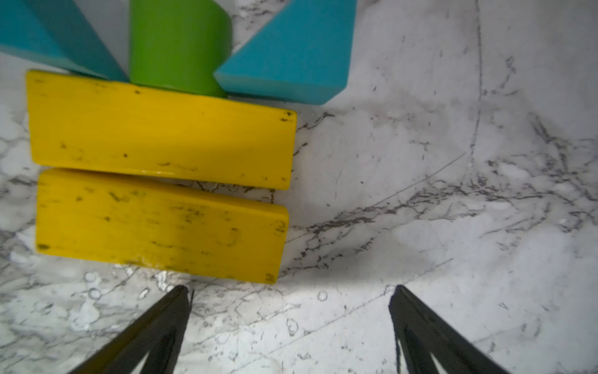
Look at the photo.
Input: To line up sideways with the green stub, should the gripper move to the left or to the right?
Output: left
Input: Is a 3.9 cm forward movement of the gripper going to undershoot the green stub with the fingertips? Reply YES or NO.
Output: NO
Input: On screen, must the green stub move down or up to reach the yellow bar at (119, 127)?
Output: down
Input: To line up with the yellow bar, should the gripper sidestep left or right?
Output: left
